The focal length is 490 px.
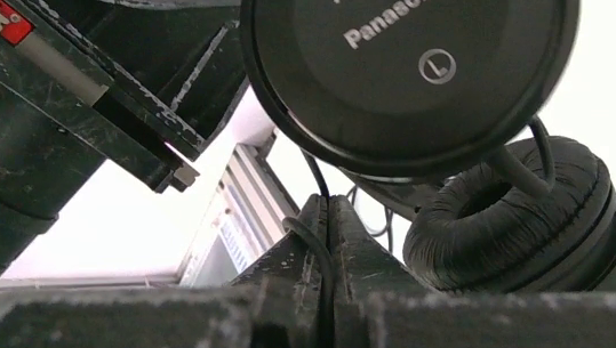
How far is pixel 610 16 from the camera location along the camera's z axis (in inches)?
13.95

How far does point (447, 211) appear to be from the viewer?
0.172m

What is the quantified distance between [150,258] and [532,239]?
767 mm

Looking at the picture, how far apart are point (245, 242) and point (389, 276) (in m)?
0.647

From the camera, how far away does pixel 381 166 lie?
0.319ft

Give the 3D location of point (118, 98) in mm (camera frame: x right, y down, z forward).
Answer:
(-64, -26, 169)

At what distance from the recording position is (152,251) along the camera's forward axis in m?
0.822

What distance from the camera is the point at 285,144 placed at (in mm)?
669

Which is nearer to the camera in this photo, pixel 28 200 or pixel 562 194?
pixel 562 194

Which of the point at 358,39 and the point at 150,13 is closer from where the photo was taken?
the point at 358,39

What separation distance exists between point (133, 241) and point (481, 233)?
723 millimetres

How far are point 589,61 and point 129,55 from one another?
34.0cm

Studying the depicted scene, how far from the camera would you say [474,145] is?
0.303ft

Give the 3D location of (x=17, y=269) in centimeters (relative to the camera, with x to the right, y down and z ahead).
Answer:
(-41.2, 13.5, 72.1)

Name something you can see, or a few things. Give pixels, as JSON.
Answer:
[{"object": "thin black cable", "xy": [316, 170]}]

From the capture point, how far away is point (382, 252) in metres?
0.097

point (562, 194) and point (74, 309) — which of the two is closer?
point (74, 309)

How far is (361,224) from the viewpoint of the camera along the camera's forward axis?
4.56 inches
